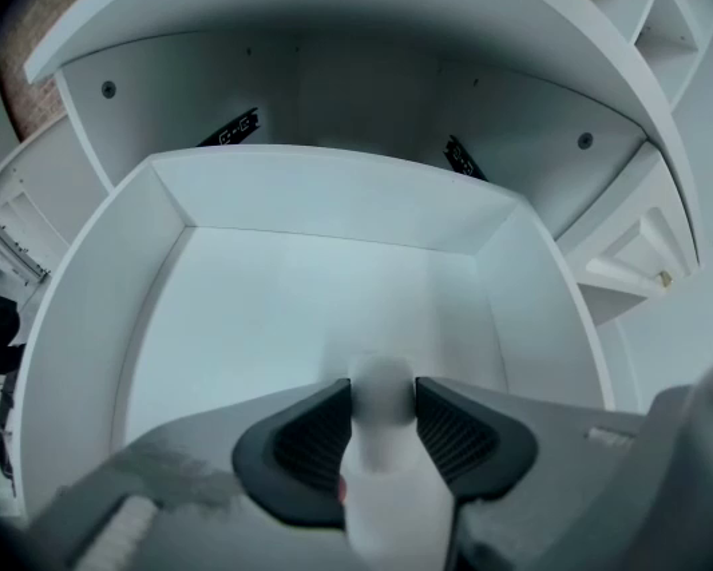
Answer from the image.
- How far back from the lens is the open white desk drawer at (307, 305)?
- 15.2 cm.
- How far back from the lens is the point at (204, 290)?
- 14.8 cm.
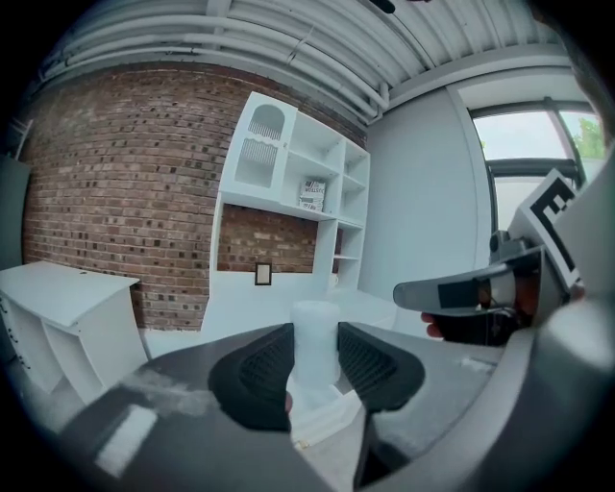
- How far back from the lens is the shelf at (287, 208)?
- 80.8 cm.
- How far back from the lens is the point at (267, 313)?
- 55.7 cm.
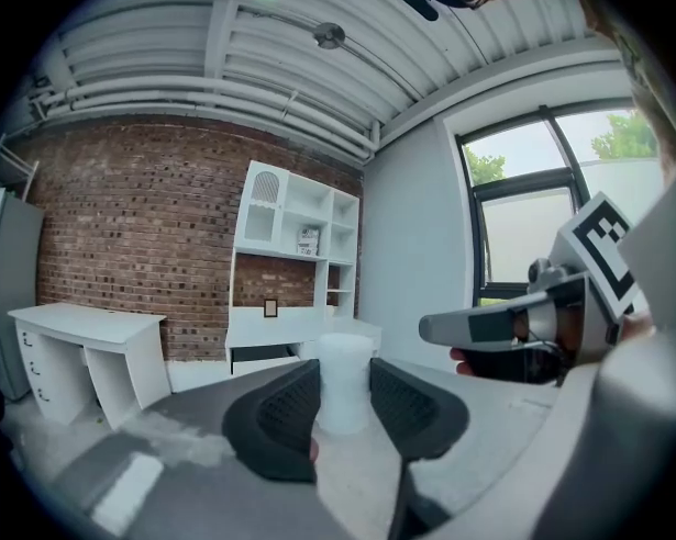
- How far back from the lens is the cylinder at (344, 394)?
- 9.7 cm.
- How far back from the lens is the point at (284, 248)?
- 136.3 cm.
